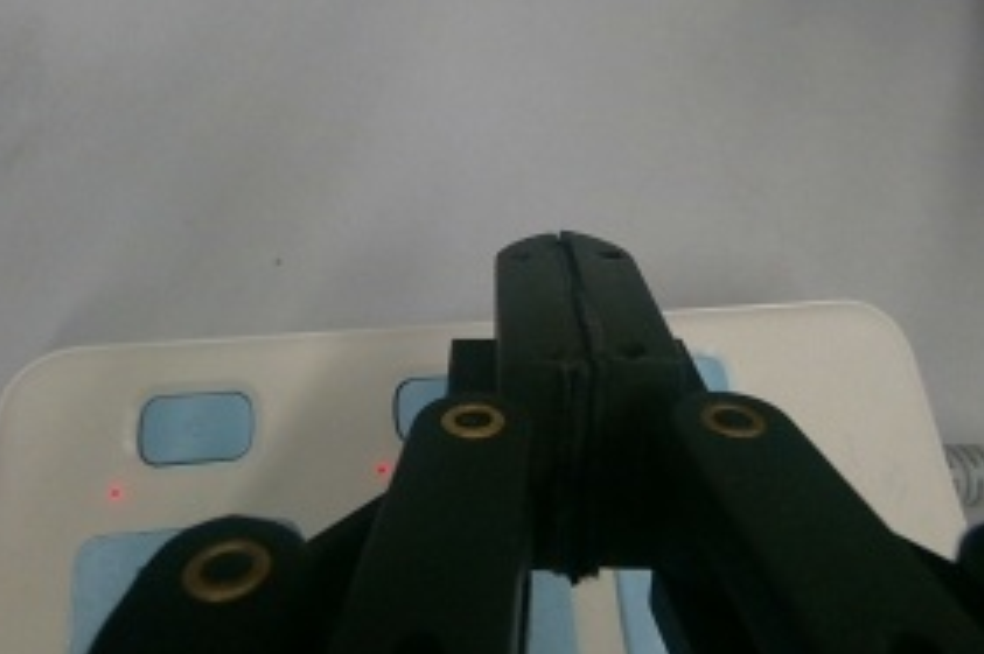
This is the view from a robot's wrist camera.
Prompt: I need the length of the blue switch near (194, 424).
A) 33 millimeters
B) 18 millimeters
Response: B)

